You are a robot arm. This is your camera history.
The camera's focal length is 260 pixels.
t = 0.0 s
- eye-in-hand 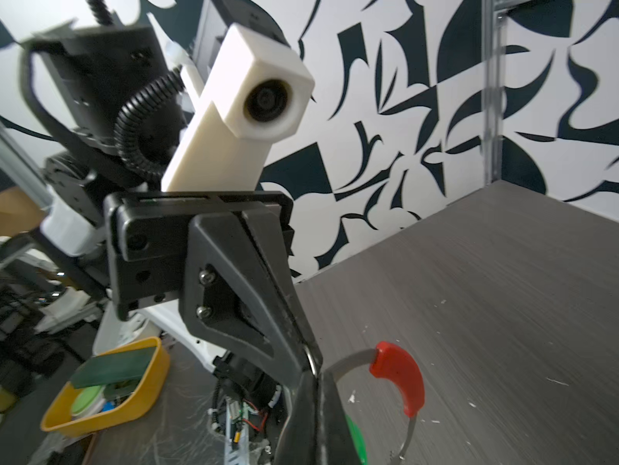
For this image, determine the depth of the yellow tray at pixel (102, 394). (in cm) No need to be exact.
59
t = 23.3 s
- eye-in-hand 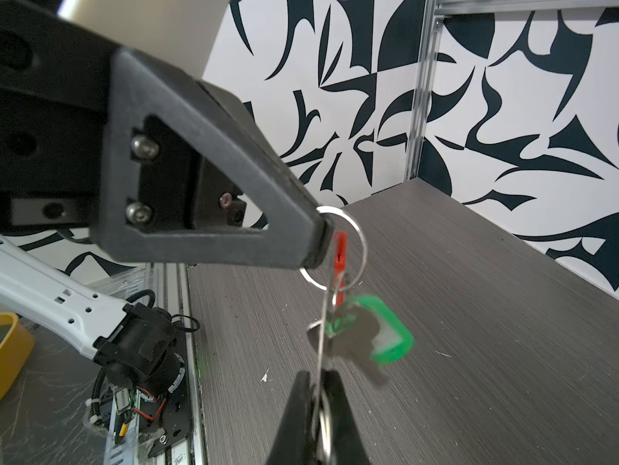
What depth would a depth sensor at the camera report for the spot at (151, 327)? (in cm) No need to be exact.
36
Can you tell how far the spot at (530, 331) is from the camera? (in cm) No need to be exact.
42
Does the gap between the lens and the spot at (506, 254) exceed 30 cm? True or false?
True
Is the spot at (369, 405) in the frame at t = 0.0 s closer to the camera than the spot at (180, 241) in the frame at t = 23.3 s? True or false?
False
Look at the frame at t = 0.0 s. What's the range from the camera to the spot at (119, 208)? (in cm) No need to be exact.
12
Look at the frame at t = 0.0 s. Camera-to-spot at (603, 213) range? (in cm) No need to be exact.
54
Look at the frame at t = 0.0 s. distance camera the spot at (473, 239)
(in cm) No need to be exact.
60
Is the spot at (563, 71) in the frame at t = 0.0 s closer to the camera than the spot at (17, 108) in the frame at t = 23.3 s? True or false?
False
